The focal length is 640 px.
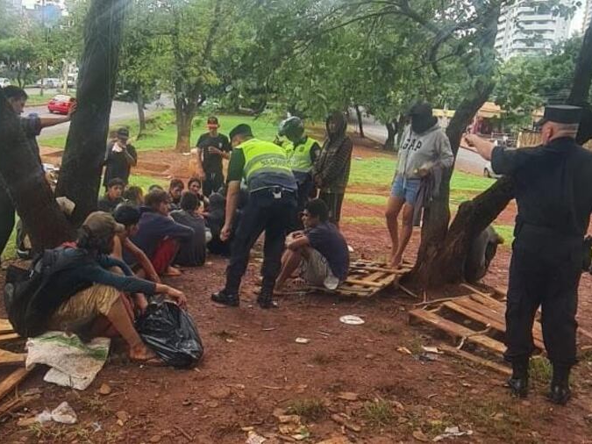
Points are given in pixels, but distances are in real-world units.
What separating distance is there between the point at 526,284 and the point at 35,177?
151 inches

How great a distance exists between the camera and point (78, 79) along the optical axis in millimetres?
5776

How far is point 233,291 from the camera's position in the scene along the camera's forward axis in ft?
18.2

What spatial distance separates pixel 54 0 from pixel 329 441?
1012 inches

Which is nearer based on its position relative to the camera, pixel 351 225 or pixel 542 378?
pixel 542 378

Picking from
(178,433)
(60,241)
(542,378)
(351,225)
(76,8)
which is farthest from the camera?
(76,8)

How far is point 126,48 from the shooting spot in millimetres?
20471

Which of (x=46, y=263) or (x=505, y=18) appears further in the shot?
(x=505, y=18)

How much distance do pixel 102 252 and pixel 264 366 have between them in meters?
1.32

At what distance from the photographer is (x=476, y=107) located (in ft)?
21.3

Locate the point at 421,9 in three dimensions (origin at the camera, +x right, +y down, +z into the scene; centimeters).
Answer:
(126, -213, 640)

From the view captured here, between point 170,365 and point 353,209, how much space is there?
9732mm

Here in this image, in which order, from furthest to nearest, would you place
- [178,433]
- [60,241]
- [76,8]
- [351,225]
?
1. [76,8]
2. [351,225]
3. [60,241]
4. [178,433]

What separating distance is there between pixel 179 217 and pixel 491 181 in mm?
18309

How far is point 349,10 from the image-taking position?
245 inches

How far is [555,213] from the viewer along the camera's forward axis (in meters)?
3.81

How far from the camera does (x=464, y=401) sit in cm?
400

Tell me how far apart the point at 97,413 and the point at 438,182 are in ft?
13.6

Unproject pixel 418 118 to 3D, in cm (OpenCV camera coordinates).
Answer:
(122, -103, 634)

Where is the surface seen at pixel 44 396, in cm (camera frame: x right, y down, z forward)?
(-148, 103, 378)

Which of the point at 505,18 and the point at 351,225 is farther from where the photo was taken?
the point at 351,225

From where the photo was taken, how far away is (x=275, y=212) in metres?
5.41

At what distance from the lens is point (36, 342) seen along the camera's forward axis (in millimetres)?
4019
